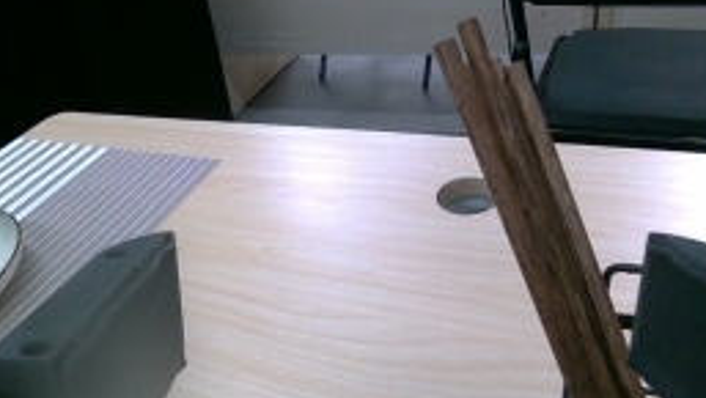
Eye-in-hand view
In the actual world, the surface at (x=207, y=207) is how far from the surface at (x=1, y=259)?
A) 89mm
B) 170mm
B)

What's the distance from my viewpoint to the surface at (x=207, y=207)?
A) 1040mm
B) 521mm
B)

Determine the additional camera distance of the surface at (x=638, y=56) over the surface at (x=537, y=295).
A) 1754mm
B) 915mm
B)

Is the surface at (x=451, y=15) nearer to the camera than the surface at (x=1, y=259), or the other way round?
A) the surface at (x=1, y=259)
B) the surface at (x=451, y=15)
A)

Compute the depth of the surface at (x=37, y=369) in camera coordinates.
A) 62mm
B) 15mm
C) 31mm
A)

How much distance separates the camera from the surface at (x=635, y=39)?
A) 551mm
B) 1138mm
B)

Can you estimate how far the surface at (x=37, y=369) is from the surface at (x=537, y=295)?
A) 140mm
B) 277mm
A)

